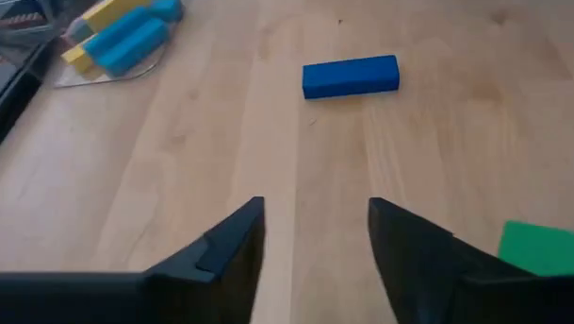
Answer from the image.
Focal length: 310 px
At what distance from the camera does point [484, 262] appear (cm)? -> It's about 6.2 cm away.
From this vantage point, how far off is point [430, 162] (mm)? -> Point [430, 162] sits about 192 mm away.
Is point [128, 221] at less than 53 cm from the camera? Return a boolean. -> True
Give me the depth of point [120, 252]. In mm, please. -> It's roughly 205 mm from the lens.
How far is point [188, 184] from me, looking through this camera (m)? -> Estimated at 0.223 m.
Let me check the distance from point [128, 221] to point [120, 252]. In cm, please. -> Just about 2.2 cm.
